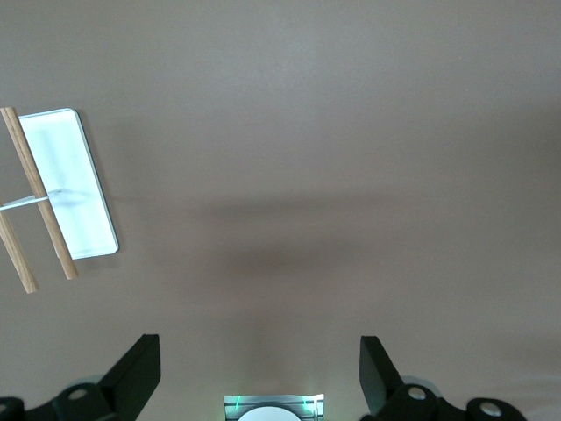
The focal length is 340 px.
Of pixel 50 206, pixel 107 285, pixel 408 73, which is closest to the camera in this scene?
pixel 50 206

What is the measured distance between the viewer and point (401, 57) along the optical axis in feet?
1.60

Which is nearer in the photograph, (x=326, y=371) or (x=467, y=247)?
(x=467, y=247)

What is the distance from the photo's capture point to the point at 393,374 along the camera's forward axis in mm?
117

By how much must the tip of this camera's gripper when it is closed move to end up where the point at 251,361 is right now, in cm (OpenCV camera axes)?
(-5.0, 21.7, 47.6)

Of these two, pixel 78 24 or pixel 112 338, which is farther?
pixel 112 338

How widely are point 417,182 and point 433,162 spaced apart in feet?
0.13

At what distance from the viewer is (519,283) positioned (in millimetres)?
588

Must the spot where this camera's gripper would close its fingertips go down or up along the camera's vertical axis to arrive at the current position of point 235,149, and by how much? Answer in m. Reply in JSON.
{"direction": "up", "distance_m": 0.163}

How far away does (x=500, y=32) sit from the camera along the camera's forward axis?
477 millimetres

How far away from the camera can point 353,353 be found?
63.3cm

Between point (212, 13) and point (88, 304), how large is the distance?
529 mm

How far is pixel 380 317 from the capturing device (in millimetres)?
610

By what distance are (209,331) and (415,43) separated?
580 millimetres

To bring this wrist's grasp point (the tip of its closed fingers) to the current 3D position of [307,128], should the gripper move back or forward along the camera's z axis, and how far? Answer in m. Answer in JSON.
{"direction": "forward", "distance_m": 0.353}

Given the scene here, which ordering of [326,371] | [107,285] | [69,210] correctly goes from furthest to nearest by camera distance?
[326,371] > [107,285] > [69,210]

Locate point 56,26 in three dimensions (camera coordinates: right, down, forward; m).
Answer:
(-0.323, -0.267, 0.480)

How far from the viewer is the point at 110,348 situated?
0.64 m

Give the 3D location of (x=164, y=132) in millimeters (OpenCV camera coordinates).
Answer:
(-183, -126, 520)

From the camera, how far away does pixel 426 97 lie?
0.50 meters

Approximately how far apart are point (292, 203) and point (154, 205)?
8.85 inches

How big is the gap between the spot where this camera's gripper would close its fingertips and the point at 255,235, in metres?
0.41

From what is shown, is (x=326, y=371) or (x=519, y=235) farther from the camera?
(x=326, y=371)

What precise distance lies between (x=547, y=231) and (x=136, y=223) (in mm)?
684

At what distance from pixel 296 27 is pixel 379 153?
21.9 cm

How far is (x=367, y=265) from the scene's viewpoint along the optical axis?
0.58 meters

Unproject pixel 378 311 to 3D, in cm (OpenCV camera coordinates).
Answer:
(17.0, 17.4, 60.7)
